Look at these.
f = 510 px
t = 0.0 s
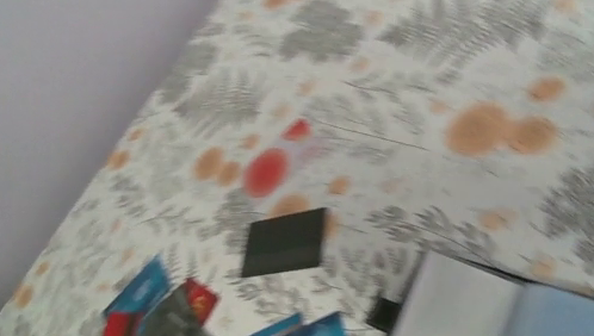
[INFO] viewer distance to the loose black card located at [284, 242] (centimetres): 43.1
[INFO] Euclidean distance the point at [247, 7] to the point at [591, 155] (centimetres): 48.6
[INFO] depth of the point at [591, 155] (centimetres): 31.6
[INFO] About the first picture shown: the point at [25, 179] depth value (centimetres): 67.0
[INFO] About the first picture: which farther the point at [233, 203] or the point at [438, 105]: point at [233, 203]
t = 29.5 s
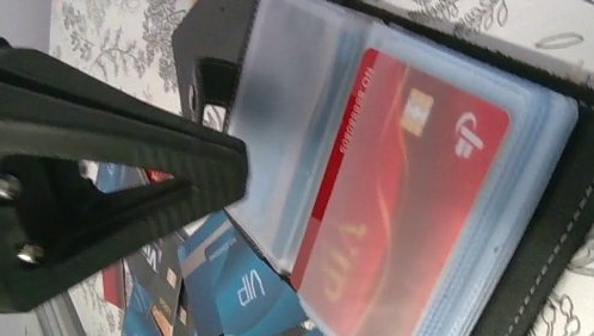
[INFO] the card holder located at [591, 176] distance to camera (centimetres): 10.6
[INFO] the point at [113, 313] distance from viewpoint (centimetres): 39.7
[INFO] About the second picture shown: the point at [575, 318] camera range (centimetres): 11.1
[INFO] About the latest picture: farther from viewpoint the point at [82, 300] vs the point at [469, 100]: point at [82, 300]
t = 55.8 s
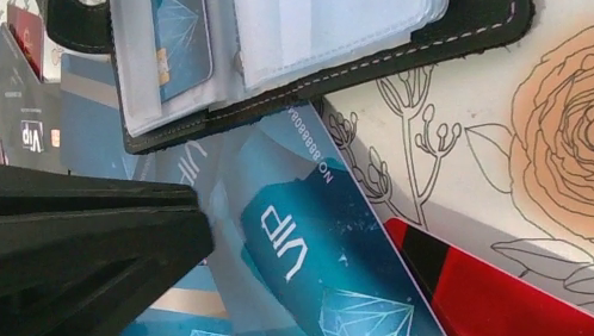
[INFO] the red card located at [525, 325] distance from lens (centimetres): 8.9
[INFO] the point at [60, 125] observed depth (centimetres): 25.7
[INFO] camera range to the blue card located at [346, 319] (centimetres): 12.0
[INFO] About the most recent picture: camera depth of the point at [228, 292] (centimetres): 16.0
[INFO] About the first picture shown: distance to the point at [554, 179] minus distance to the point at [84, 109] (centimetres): -37.4
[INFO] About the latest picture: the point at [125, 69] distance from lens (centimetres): 18.6
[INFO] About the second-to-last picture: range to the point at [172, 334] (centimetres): 30.0
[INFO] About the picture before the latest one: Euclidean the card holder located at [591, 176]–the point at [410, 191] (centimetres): 4.5
